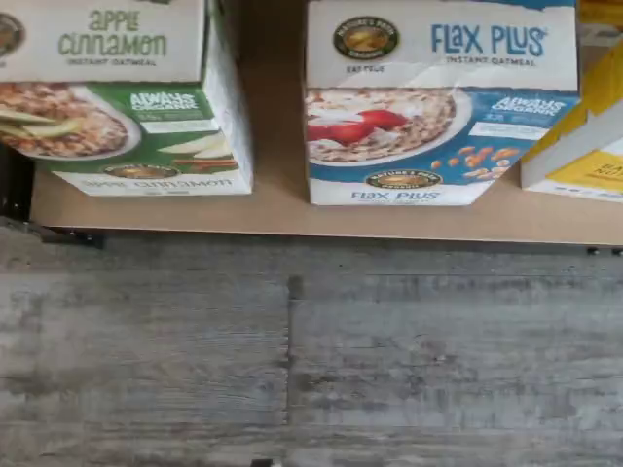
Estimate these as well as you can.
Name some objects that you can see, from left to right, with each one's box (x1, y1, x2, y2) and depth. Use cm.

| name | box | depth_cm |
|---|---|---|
| green oatmeal box | [0, 0, 253, 197] | 32.0 |
| blue oatmeal box | [306, 0, 579, 205] | 27.6 |
| yellow cardboard box | [522, 1, 623, 202] | 36.1 |

